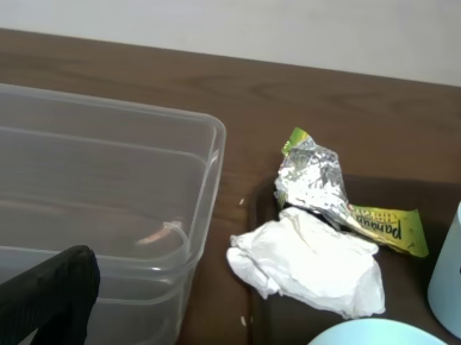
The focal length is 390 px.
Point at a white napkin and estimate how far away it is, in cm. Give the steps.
Location: (300, 261)
Endpoints: (231, 241), (380, 277)
Span in the image = √((380 − 231)² + (277 − 241)²) = 153 px
Real span ≈ 11.4 cm
Depth = focal length × real span ÷ span in the image = 390 × 11.4 ÷ 153 = 29.1 cm
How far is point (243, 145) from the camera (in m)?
0.420
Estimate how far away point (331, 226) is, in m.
0.313
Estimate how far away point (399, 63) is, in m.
0.638
